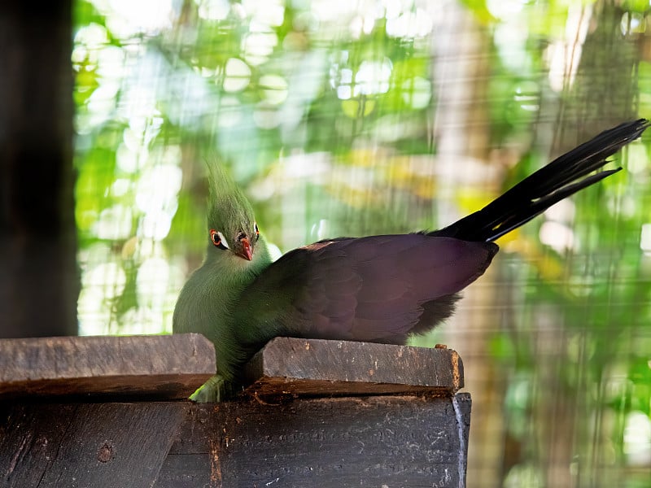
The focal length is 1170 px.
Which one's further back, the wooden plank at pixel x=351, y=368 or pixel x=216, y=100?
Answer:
Pixel x=216, y=100 is the farther one.
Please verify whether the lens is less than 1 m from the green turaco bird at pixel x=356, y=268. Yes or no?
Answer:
yes
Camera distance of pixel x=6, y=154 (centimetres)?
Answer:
About 112.7 cm from the camera.
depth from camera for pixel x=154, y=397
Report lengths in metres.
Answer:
About 0.738 m from the camera.
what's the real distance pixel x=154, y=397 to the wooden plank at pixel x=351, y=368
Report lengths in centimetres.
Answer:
Around 12.6 cm.
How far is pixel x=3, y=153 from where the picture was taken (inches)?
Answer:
About 44.3 in.
